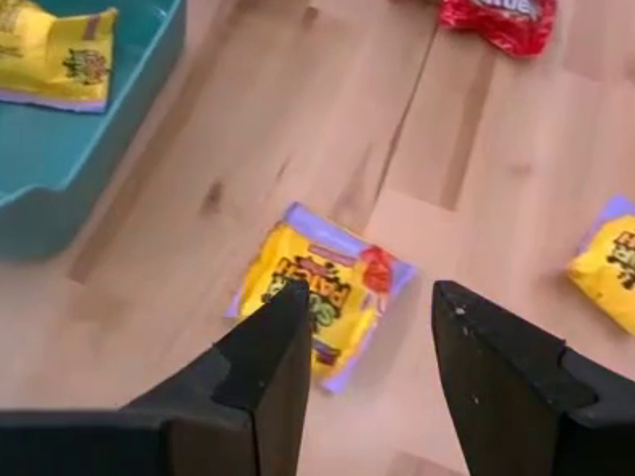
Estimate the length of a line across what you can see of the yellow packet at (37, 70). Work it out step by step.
Actual size ≈ 5.0 cm
Endpoints: (30, 103), (50, 13)
Size in the image = sqrt((50 - 30)^2 + (103 - 13)^2) = 92 px
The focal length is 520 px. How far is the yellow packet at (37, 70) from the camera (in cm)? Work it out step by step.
Depth = focal length * actual size / size in the image = 520 * 5.0 / 92 = 28.3 cm
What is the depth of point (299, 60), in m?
0.326
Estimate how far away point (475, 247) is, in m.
0.285
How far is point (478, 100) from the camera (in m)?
0.328
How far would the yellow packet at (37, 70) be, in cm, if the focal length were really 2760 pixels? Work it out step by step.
Depth = focal length * actual size / size in the image = 2760 * 5.0 / 92 = 150.0 cm
